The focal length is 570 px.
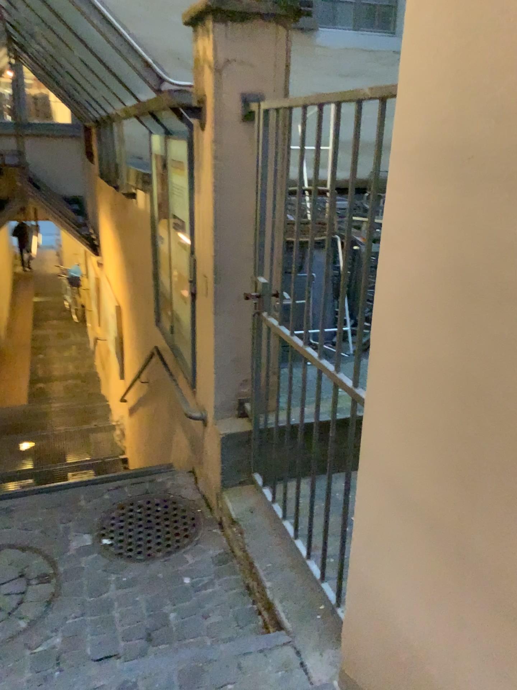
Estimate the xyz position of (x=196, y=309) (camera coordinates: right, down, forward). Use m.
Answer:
(-0.31, -0.14, 2.87)

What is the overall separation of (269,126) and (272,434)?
1.39 m

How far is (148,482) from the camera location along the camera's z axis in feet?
10.6

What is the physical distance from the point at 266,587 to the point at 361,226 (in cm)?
147

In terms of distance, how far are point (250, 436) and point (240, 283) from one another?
769 mm

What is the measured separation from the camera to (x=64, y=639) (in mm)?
2141

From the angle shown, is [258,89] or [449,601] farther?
[258,89]

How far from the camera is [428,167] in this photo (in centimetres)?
104

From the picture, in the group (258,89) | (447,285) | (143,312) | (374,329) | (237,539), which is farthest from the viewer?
(143,312)

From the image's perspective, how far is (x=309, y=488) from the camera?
7.45 ft

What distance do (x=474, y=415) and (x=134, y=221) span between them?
3.92 meters

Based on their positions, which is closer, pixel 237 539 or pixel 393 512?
pixel 393 512

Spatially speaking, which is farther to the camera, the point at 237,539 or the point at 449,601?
the point at 237,539

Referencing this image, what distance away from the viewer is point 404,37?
1.03 meters

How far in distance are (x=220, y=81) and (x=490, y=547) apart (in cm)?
202

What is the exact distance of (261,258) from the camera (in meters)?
2.46

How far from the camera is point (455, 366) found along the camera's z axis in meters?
1.00

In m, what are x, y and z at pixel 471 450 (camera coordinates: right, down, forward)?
(0.37, 0.19, 0.98)

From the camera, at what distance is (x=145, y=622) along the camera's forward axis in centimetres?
223

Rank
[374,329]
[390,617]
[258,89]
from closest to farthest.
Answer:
[374,329], [390,617], [258,89]

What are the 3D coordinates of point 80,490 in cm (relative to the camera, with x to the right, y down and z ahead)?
(-95, 82, 306)

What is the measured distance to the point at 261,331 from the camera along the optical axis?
8.79ft

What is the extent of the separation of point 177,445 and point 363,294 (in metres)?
2.36
